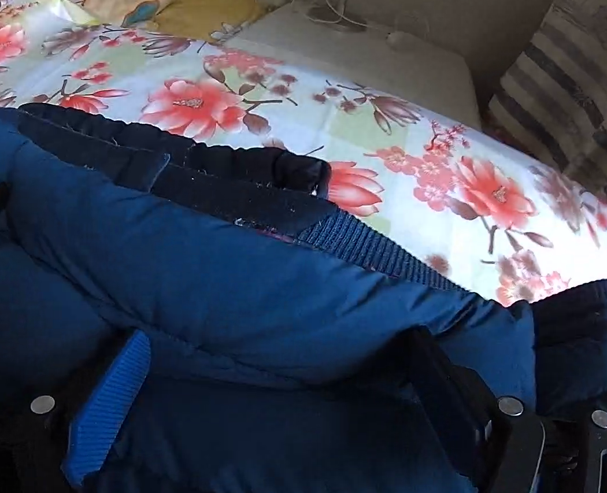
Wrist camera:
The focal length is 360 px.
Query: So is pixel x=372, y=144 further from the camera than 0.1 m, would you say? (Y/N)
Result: Y
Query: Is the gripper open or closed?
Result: It is open.
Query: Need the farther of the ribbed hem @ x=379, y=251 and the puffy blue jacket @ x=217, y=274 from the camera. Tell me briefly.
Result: The ribbed hem, I'd say.
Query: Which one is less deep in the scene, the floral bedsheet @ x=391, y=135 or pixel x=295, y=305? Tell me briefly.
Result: I'd say pixel x=295, y=305.
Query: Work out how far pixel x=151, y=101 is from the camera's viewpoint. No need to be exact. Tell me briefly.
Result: Roughly 0.22 m.
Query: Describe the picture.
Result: An open gripper with black and blue fingers is over a puffy dark blue garment lying on a white cloth with a red floral print.
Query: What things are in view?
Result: A puffy blue garment, a floral cloth, a striped fabric, a yellowish patterned fabric, a pale surface with a white cord, and the gripper's fingers.
